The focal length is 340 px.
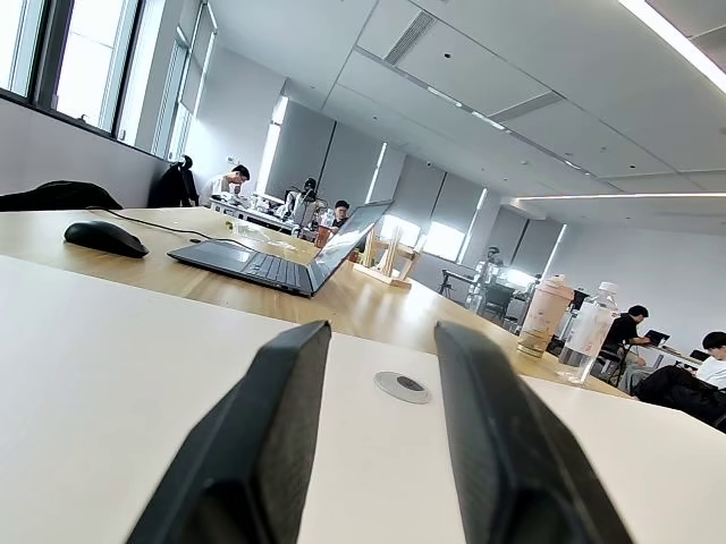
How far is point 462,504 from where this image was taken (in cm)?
7.2

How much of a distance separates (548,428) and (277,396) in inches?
1.92

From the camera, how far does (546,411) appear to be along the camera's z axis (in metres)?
0.063

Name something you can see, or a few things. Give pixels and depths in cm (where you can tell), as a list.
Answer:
- open laptop (272, 265)
- wooden desk (374, 313)
- bottle (590, 332): 66.2 cm
- mouse (104, 237): 47.5 cm

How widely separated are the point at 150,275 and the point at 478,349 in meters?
0.474

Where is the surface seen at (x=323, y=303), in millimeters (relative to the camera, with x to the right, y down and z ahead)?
(-83, 13, 601)

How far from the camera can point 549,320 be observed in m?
0.778

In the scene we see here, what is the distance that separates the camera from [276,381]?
0.067 meters

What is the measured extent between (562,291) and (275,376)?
0.823m

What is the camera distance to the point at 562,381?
66.1cm

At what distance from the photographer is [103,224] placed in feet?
1.574

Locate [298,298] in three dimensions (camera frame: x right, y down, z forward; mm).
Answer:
(-120, 5, 570)

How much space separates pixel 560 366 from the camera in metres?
0.693

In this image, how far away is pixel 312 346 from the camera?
8.5 centimetres
